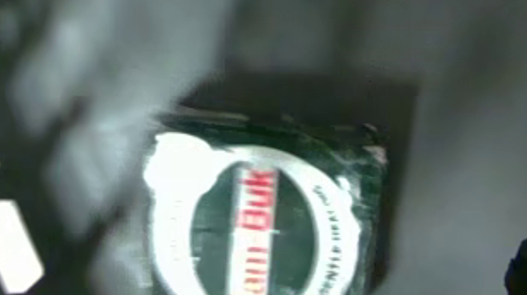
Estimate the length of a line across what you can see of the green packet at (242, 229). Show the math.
Actual span ~ 6.1 cm
Opposite edges: (148, 216), (372, 248)
Span in the image = sqrt((372 - 148)**2 + (248 - 216)**2) = 226 px
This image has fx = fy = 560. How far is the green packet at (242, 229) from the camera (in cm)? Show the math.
Distance = focal length * actual span / span in the image = 560 * 6.1 / 226 = 15.1 cm
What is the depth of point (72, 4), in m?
0.171
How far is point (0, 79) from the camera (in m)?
0.170
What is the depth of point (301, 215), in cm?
14.9
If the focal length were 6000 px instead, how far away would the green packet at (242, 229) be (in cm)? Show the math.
Distance = focal length * actual span / span in the image = 6000 * 6.1 / 226 = 161.9 cm
